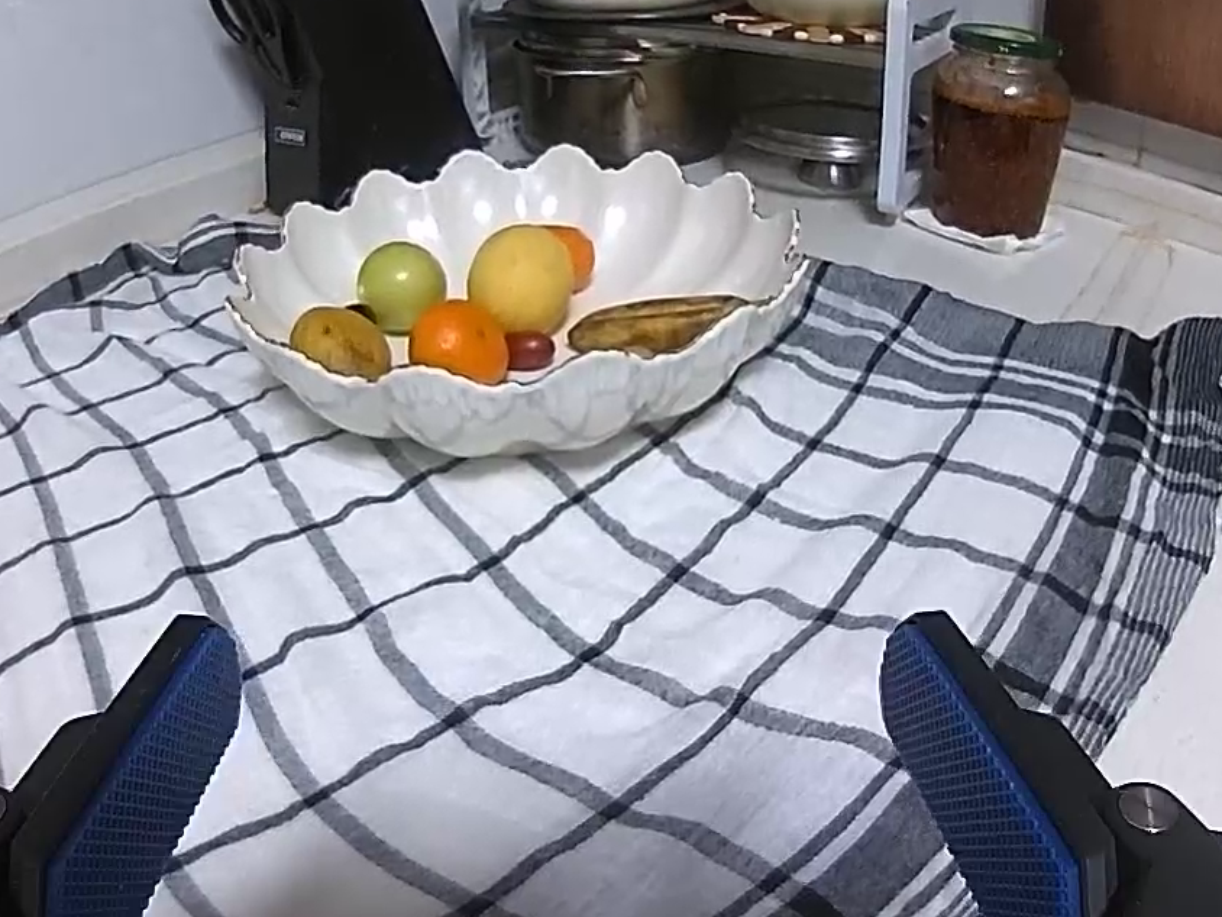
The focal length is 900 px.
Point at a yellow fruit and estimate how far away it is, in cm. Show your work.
Location: (521, 275)
Edges: (518, 336), (523, 225)
Apparent span = √((523 − 518)² + (336 − 225)²) = 111 px
Real span ≈ 5.7 cm
Distance = focal length × real span ÷ apparent span = 900 × 5.7 ÷ 111 = 46.2 cm
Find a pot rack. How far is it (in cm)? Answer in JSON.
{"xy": [692, 29], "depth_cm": 64.7}
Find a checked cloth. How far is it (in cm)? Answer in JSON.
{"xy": [548, 609], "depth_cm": 31.2}
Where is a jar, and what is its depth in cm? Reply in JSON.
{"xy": [999, 131], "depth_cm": 53.9}
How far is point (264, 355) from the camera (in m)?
0.373
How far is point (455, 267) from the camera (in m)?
0.537
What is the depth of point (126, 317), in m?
0.539
